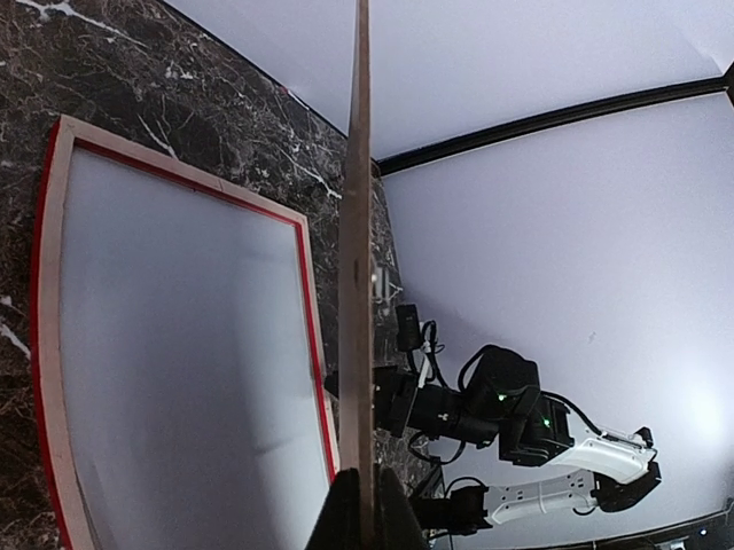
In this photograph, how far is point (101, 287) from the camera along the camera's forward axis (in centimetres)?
24.8

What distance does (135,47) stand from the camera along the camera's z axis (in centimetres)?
30.2

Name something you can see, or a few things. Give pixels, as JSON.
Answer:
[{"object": "brown backing board", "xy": [359, 229]}]

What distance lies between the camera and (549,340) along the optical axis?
0.778 meters

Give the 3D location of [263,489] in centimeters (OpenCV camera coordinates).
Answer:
(-9.4, 21.3, 34.6)

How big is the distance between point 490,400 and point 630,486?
30.7 centimetres

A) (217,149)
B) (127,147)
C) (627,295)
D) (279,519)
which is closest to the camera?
(127,147)

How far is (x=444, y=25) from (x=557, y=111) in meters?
0.441

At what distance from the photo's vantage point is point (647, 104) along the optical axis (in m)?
0.707

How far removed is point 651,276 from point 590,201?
0.220 meters

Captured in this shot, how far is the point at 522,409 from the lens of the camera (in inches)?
14.40

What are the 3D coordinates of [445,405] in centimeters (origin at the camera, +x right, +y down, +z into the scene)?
(9.7, 14.1, 41.0)

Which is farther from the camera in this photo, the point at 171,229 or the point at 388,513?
the point at 171,229

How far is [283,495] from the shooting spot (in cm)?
37.0

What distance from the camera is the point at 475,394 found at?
37.8 centimetres

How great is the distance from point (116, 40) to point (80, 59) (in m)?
0.053

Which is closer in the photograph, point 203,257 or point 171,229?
point 171,229

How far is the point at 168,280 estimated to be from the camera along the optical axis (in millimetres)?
309
